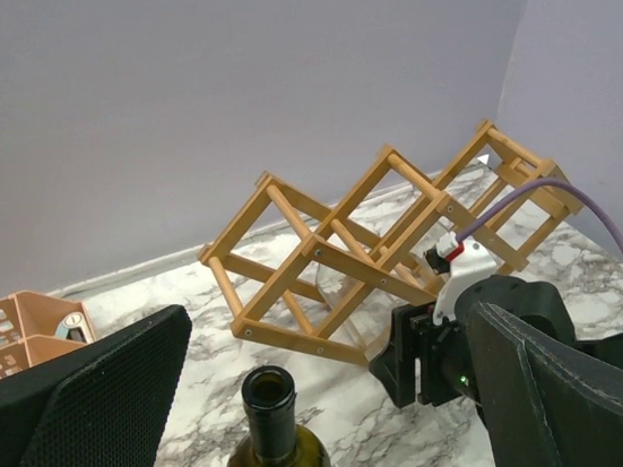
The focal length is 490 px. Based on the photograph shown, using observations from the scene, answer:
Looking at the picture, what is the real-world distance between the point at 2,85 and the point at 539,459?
2.126 feet

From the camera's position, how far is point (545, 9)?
0.81 meters

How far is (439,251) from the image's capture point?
1.379ft

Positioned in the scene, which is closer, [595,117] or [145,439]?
[145,439]

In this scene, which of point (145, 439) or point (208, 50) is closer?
point (145, 439)

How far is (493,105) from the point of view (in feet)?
3.14

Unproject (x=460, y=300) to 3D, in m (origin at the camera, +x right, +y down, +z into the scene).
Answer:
(0.112, 0.050, 0.357)

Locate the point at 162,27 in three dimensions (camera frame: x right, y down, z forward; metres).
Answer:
(-0.177, -0.246, 0.610)

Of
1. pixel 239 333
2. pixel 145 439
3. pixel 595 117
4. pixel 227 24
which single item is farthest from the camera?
pixel 595 117

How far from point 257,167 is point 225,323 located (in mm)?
252

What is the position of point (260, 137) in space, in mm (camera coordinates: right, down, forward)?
(-75, -145, 759)

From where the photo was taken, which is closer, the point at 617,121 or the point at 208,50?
the point at 208,50

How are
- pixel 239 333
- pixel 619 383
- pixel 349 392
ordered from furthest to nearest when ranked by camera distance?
pixel 349 392
pixel 239 333
pixel 619 383

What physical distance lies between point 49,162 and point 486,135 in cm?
55.3

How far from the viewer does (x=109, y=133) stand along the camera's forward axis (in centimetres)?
65.2

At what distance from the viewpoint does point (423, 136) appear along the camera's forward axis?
3.009 feet

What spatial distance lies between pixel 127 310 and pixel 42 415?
0.67 m

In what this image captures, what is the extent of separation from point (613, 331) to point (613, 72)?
402mm

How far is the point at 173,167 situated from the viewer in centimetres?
72.1

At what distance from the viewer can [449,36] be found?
81.4 centimetres

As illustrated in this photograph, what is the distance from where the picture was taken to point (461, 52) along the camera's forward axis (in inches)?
33.27

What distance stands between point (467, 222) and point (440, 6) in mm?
430

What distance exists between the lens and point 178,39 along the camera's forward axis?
2.052 ft
